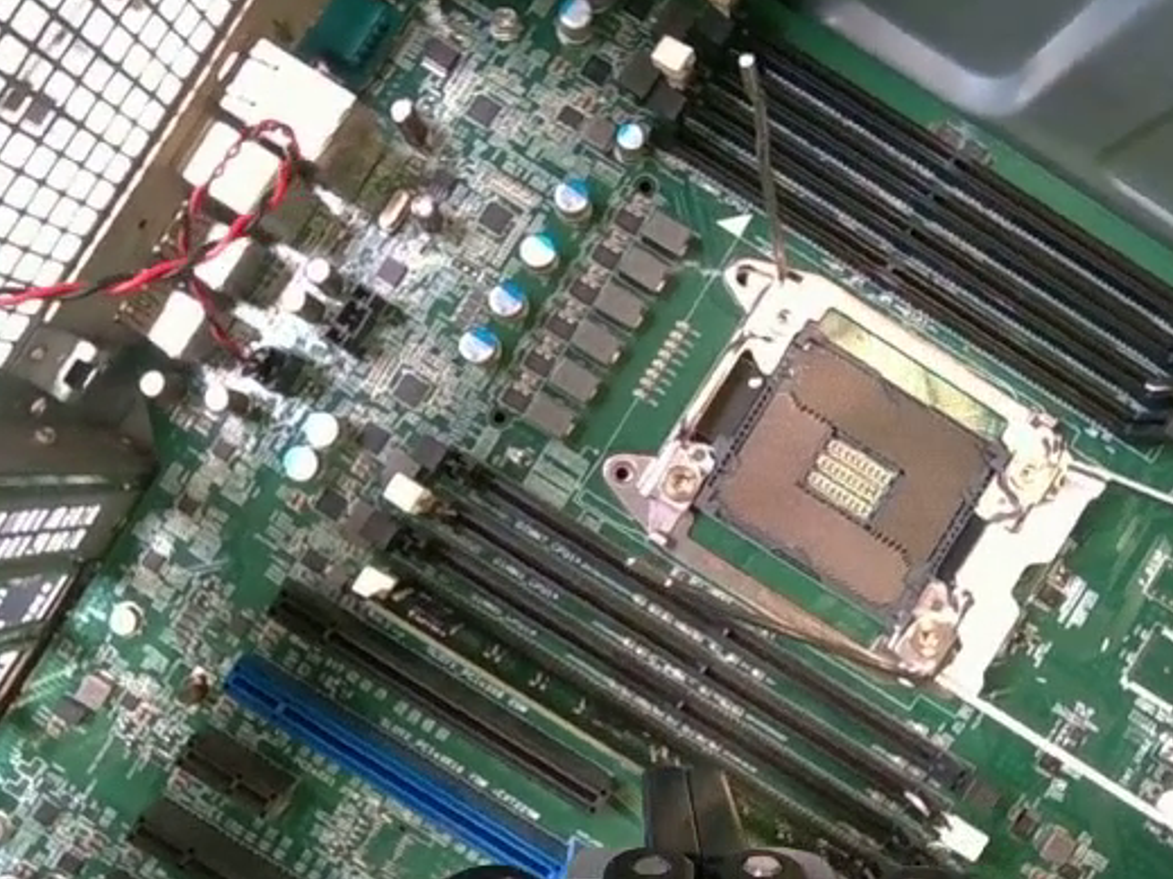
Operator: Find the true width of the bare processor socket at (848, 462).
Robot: 58mm
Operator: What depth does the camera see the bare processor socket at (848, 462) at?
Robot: 217mm
